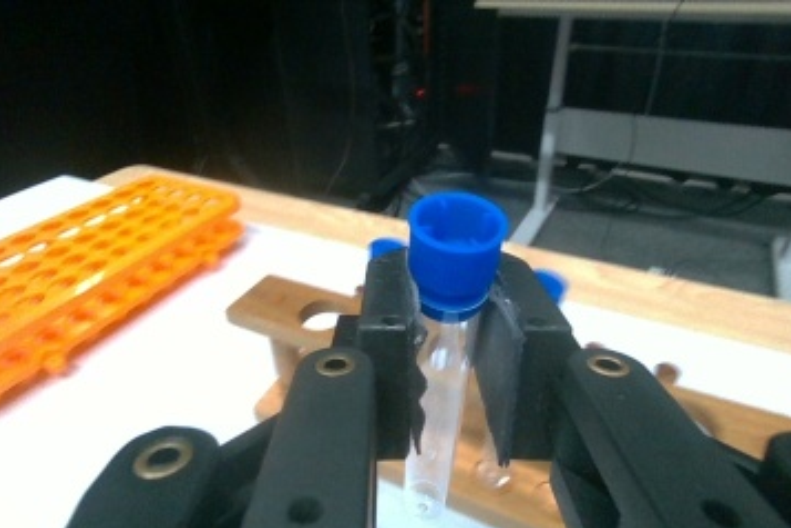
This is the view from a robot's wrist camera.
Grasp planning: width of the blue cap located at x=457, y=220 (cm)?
1.5 centimetres
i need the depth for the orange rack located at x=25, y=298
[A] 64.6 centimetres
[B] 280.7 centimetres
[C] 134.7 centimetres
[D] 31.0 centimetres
D
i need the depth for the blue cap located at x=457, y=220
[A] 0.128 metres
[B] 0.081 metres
B
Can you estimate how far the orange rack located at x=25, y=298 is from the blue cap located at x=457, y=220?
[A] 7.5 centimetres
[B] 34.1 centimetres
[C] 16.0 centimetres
B
